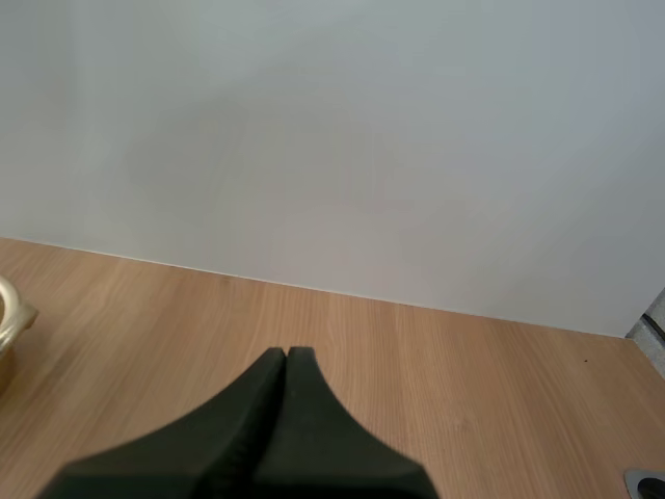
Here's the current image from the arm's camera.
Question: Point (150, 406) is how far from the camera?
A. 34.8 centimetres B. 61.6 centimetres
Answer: A

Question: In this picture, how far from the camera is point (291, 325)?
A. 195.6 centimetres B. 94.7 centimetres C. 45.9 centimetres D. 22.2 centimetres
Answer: C

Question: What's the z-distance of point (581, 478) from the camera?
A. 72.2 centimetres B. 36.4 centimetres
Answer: B

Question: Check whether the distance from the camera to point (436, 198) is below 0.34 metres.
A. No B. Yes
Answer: A

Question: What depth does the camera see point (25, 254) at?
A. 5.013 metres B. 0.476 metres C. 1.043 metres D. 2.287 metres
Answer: B

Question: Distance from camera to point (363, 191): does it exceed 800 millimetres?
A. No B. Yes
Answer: A

